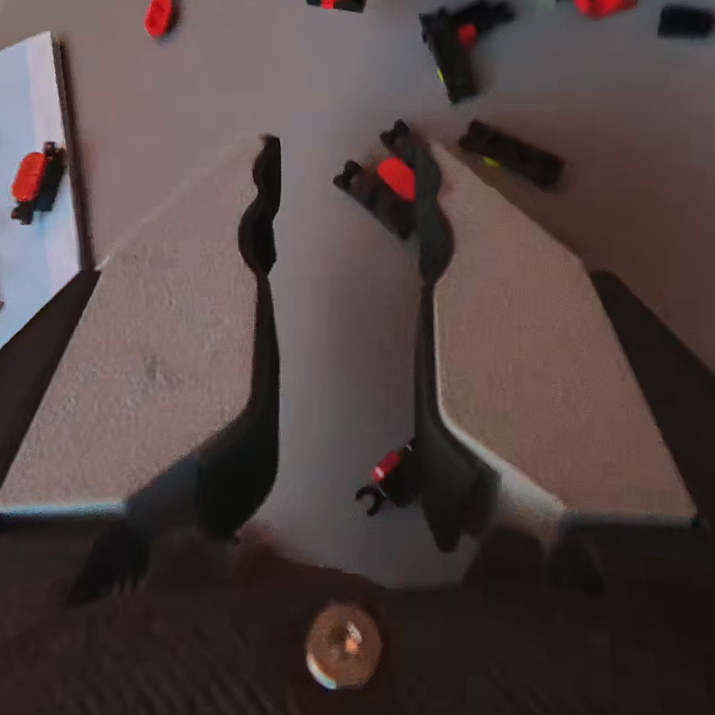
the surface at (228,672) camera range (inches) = 2
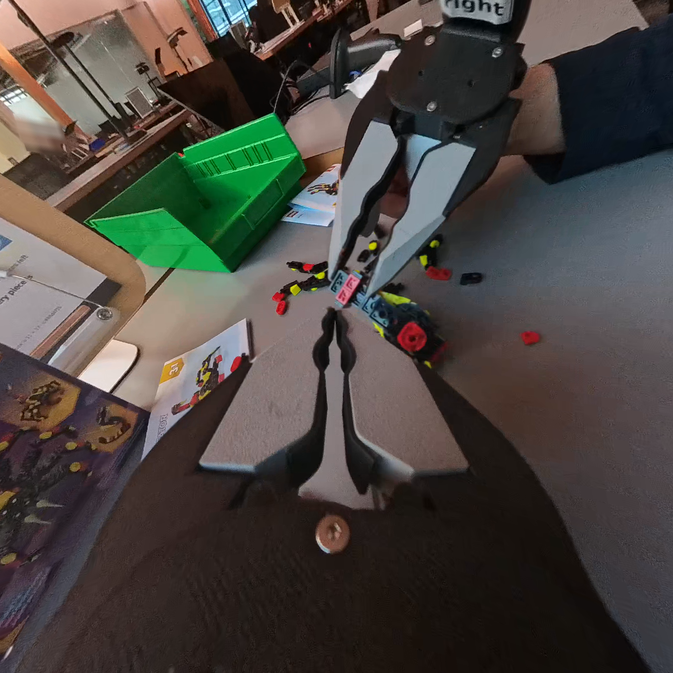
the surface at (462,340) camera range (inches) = 7
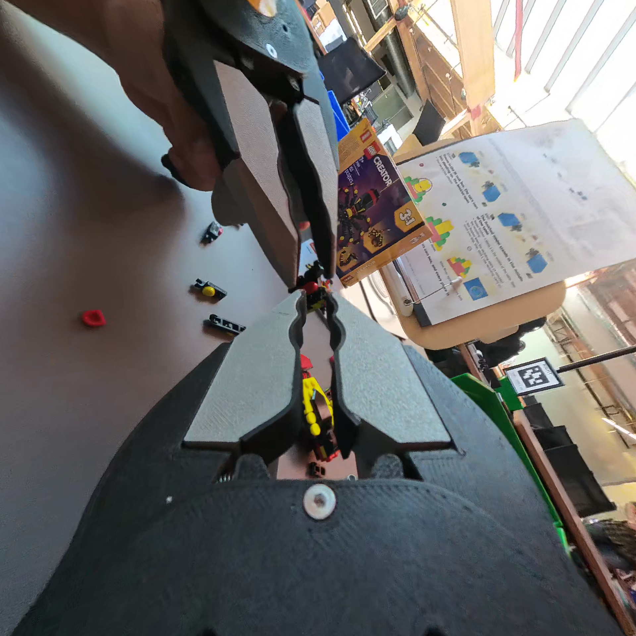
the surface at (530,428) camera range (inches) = 62
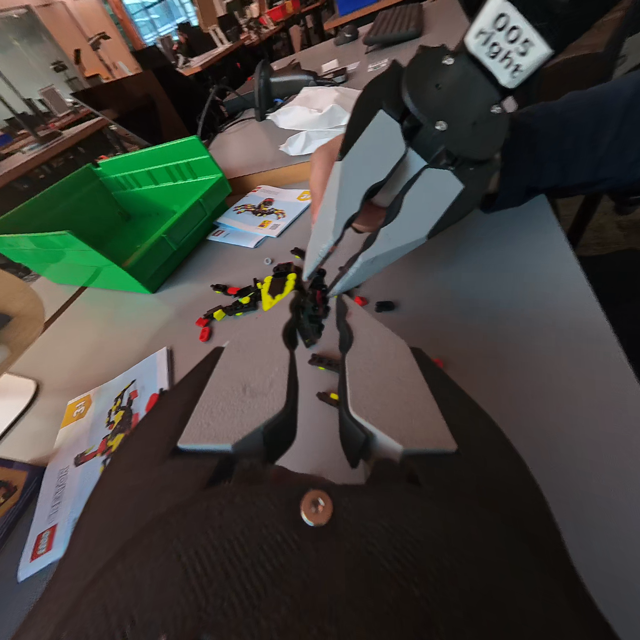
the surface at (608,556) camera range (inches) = 4
